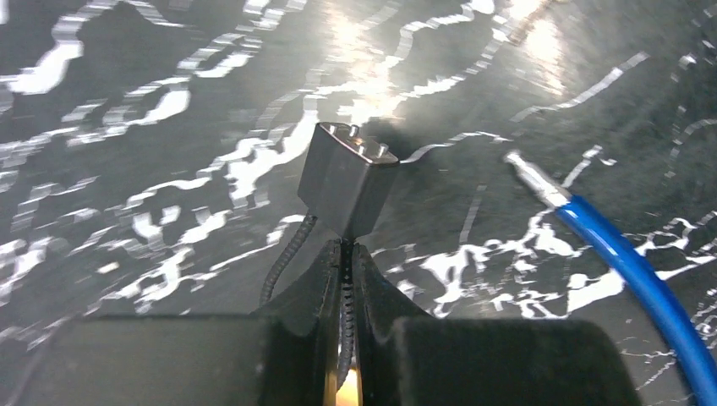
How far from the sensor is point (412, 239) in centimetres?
19.0

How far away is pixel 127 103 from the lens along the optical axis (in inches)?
8.18

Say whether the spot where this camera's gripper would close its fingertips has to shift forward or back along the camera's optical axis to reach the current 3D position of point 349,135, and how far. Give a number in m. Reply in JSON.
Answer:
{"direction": "back", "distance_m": 0.023}

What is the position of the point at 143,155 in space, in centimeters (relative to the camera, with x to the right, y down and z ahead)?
(-12.3, -3.0, 21.4)

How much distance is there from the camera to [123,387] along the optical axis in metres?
0.03

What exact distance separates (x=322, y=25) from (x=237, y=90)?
0.182 feet

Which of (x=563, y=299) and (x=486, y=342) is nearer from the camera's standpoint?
(x=486, y=342)

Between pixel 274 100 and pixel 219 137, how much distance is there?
0.128ft

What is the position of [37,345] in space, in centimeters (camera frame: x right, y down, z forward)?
(-24.5, 10.8, 28.2)

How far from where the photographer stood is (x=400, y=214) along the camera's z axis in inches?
7.39

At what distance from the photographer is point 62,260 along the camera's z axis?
0.828ft

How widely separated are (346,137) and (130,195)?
0.550 feet

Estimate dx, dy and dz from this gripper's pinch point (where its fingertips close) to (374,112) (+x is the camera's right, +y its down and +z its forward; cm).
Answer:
(1.3, -6.3, 2.8)

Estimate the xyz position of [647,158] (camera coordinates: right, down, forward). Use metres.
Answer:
(0.128, -0.021, 0.156)

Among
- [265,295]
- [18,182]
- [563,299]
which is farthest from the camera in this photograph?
[18,182]

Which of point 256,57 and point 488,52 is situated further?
point 256,57

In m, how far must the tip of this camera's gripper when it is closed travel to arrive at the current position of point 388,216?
0.05

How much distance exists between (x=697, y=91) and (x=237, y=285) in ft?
0.80

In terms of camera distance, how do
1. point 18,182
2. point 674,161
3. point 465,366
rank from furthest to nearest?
point 18,182 → point 674,161 → point 465,366

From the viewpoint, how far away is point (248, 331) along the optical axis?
0.03 m

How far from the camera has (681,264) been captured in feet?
0.54

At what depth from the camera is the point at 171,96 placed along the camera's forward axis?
0.657ft

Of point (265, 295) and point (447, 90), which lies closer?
point (447, 90)

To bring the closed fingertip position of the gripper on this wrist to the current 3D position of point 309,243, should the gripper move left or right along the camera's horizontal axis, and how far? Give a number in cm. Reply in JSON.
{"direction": "left", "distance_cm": 2.1}

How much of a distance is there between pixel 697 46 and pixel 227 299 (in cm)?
26.0

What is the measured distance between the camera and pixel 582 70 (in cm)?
15.3

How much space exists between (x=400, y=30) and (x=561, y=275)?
14.0 cm
